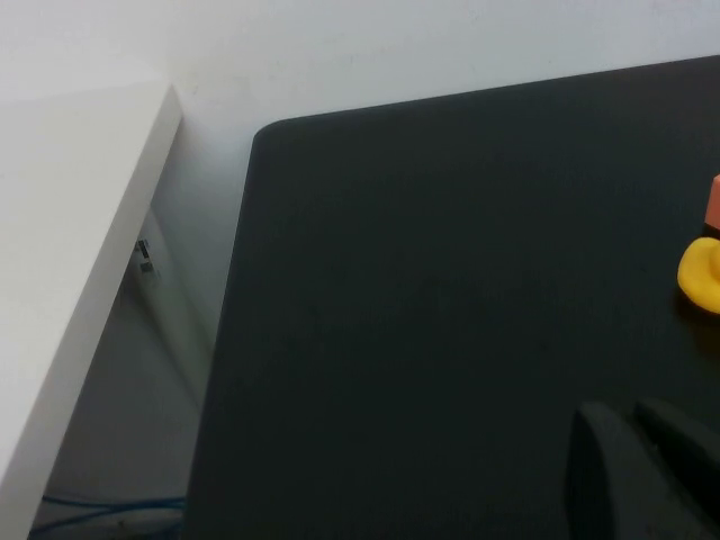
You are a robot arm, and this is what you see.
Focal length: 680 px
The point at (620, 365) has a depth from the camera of fifteen inches.
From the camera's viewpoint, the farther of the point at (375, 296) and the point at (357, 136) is the point at (357, 136).
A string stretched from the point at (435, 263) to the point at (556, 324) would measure four inches.
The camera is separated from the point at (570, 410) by fifteen inches.
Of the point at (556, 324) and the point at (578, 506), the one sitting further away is the point at (556, 324).
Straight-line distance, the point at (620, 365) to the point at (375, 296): six inches.
